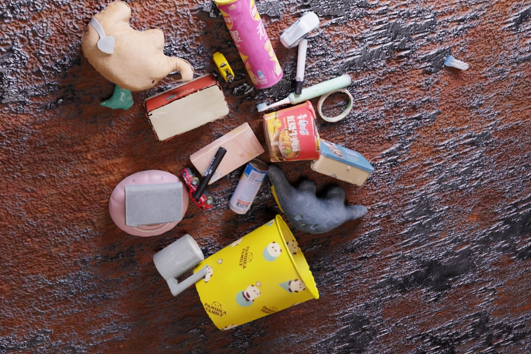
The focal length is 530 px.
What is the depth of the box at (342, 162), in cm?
131.0
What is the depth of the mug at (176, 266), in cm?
134.2
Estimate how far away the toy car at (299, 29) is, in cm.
111.6
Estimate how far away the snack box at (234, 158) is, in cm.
125.1
